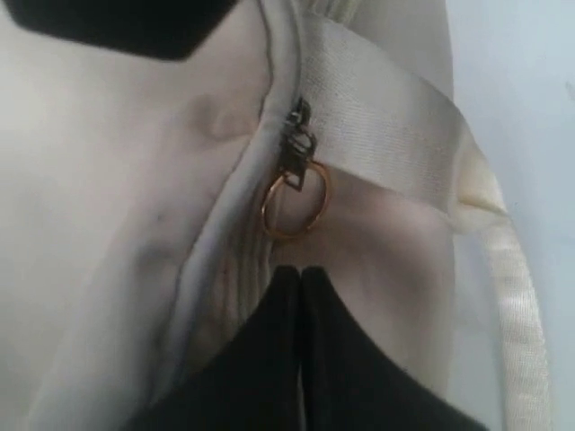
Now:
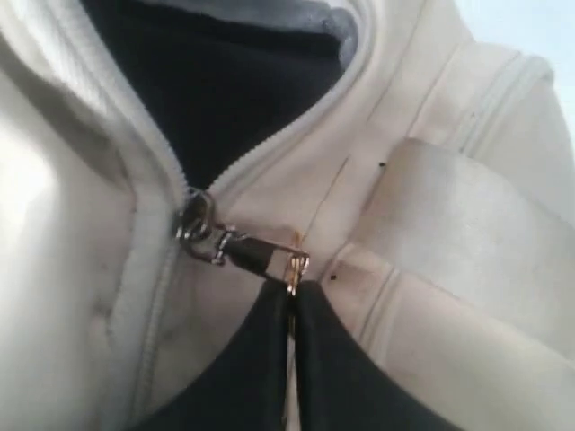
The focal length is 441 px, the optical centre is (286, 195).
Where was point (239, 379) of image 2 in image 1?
on the gripper
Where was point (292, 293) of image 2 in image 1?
on the gripper
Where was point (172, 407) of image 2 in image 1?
on the gripper
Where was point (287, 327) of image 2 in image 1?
on the gripper
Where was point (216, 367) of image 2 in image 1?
on the gripper
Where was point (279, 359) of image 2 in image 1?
on the gripper
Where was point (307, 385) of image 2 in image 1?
on the gripper
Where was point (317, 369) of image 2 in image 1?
on the gripper
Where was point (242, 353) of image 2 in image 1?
on the gripper
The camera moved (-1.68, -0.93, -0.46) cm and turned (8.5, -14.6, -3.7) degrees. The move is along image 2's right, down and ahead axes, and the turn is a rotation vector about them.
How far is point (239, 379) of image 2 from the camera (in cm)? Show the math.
Same point in image 1: it moves with the camera, so can't triangulate
Estimated depth ≈ 7.2 cm
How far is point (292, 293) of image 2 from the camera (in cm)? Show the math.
Same point in image 1: it moves with the camera, so can't triangulate
Estimated depth ≈ 10.7 cm
